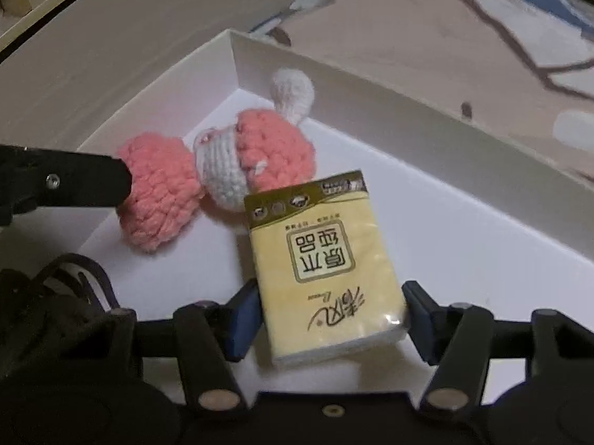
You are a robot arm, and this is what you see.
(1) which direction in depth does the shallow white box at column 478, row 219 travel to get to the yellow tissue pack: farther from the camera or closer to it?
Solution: closer
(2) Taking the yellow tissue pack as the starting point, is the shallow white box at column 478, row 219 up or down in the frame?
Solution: up
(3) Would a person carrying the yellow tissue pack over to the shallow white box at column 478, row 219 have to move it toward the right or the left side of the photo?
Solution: right
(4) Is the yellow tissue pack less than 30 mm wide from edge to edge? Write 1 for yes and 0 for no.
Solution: 0
